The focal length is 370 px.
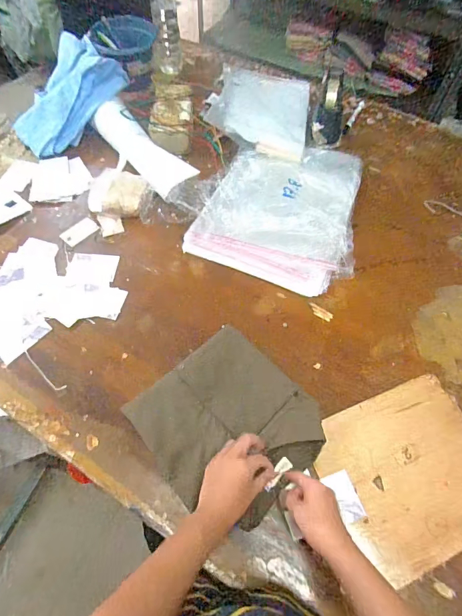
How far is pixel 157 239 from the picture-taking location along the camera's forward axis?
2.768 feet

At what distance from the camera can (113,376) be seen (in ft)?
2.229

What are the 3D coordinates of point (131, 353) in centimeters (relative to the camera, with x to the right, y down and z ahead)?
(-19.1, 8.6, 71.1)

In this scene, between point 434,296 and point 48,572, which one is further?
point 48,572

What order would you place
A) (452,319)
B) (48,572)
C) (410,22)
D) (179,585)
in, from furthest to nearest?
(410,22)
(48,572)
(452,319)
(179,585)

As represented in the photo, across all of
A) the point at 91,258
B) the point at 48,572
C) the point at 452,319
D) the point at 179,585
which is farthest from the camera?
the point at 48,572

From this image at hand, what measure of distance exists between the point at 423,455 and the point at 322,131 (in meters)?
0.763

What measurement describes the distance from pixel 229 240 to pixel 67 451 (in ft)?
1.706

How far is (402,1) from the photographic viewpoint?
156.8 cm

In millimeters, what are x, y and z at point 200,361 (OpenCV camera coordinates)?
(-55, 98, 679)

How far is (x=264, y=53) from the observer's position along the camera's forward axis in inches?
80.91

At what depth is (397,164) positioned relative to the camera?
0.929m

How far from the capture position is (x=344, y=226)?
2.670ft

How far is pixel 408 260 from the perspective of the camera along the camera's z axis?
2.656ft

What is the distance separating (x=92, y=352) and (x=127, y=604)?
0.429 m

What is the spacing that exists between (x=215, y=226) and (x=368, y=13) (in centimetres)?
153.8

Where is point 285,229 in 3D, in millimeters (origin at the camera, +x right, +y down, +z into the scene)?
(120, -173, 821)

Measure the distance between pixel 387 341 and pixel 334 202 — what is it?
1.111ft

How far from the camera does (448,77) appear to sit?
1.657 meters

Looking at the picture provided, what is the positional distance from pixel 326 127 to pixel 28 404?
905 mm

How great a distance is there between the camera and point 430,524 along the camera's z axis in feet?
1.877

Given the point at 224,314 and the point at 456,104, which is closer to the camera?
the point at 224,314

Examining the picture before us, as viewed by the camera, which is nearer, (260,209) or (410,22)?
(260,209)
